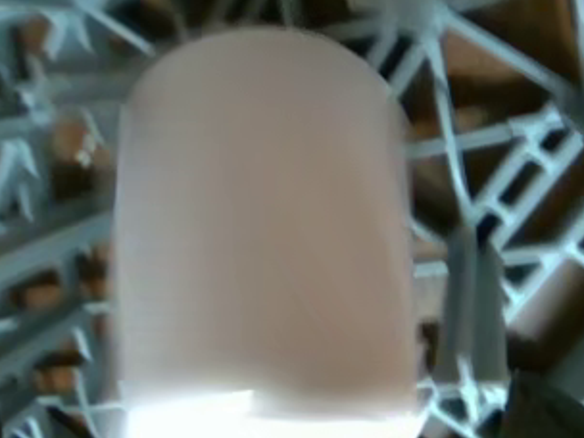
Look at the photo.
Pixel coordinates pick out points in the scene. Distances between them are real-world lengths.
> How far from point <200, 260> is point <365, 435>?
They're about 40 mm apart.
> Need to know if point <64, 308> is further from the camera than point <200, 260>. Write 1 for yes and 0 for no.
1
> Give me the direct distance from point <477, 342> to point <517, 331>.
It's about 61 mm.
